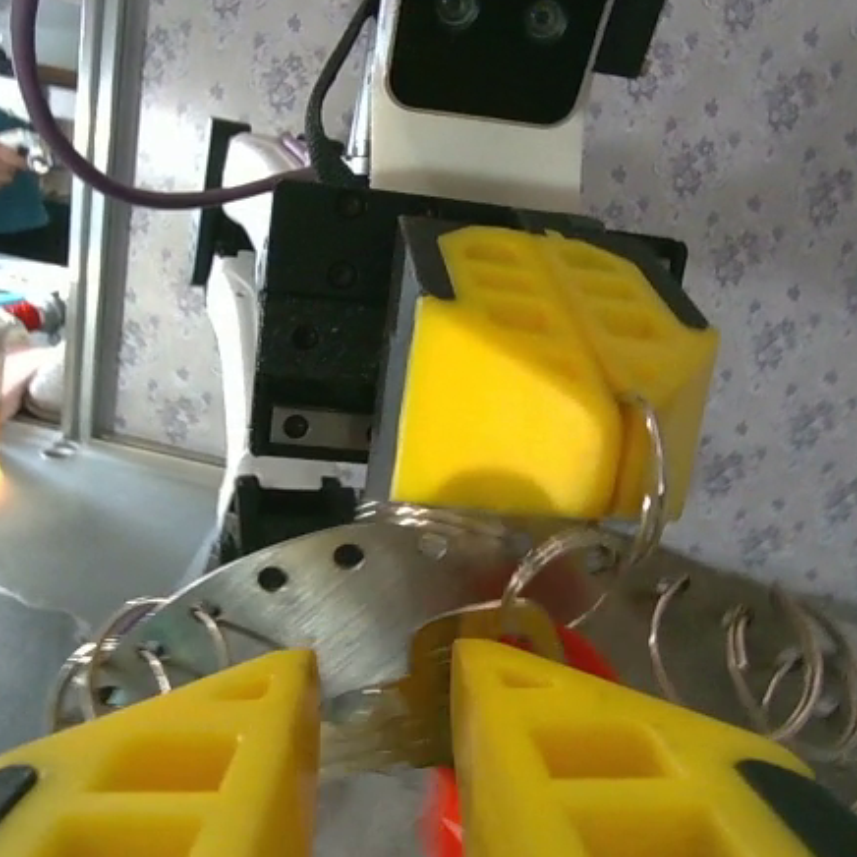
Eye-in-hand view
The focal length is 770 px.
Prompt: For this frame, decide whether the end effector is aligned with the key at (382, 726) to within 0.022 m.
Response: yes

